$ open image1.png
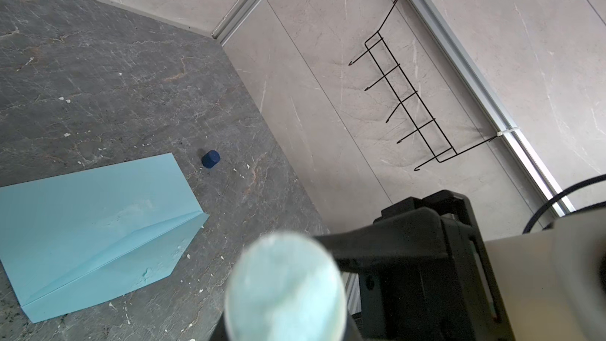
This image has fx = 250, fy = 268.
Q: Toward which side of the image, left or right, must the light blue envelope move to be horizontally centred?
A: right
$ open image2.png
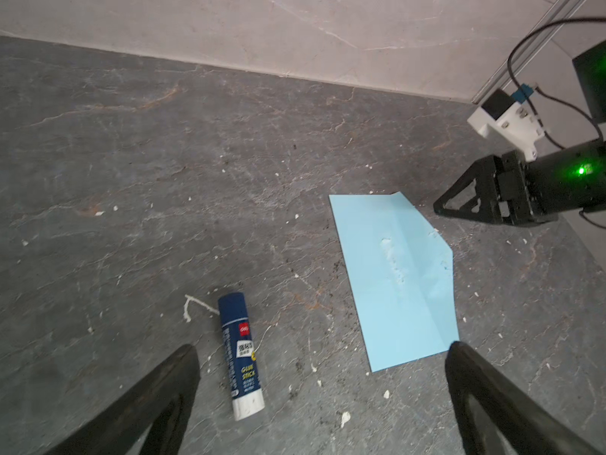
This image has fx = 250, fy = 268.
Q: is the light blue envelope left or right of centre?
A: right
